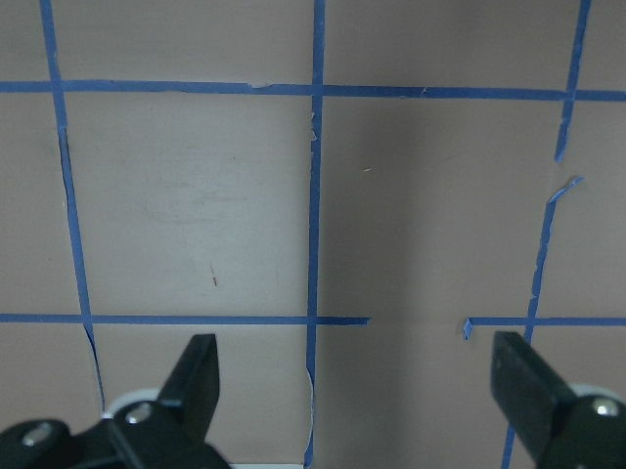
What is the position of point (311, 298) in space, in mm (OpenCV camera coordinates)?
(-10, 70, 484)

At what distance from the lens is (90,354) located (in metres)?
0.50

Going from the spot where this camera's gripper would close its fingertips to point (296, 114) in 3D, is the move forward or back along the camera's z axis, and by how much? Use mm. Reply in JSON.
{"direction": "forward", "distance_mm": 269}

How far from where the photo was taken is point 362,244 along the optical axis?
468 millimetres

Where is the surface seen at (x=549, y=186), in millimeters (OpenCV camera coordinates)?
(228, -47, 456)

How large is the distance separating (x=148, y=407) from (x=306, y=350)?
0.41 meters

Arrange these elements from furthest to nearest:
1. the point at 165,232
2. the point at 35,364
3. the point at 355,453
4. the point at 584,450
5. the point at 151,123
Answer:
the point at 355,453 > the point at 35,364 > the point at 165,232 > the point at 151,123 > the point at 584,450

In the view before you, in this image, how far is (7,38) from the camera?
402 mm

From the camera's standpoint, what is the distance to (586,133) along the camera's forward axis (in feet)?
1.45

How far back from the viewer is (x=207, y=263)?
0.47 m

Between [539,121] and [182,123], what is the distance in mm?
338

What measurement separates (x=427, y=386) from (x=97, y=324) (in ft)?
1.21

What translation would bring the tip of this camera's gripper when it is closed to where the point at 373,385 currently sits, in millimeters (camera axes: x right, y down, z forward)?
(47, 135, 359)

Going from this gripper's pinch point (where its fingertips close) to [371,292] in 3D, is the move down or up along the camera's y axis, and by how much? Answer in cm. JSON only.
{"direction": "down", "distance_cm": 2.5}

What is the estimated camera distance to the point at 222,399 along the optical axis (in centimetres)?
51.8

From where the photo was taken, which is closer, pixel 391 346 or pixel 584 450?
pixel 584 450

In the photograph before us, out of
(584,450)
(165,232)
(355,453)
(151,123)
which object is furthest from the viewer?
(355,453)

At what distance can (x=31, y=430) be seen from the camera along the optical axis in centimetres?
9.1

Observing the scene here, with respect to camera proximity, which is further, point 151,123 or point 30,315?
point 30,315

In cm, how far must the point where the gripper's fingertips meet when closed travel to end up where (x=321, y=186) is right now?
30.2

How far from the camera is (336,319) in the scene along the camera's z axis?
49.2cm

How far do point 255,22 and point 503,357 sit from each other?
367 millimetres

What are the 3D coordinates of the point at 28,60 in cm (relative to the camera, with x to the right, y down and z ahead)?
(-26.2, -15.5, 40.7)

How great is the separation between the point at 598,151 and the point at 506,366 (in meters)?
0.40

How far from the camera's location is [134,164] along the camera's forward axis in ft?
1.43

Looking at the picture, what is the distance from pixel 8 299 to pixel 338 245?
0.35 m
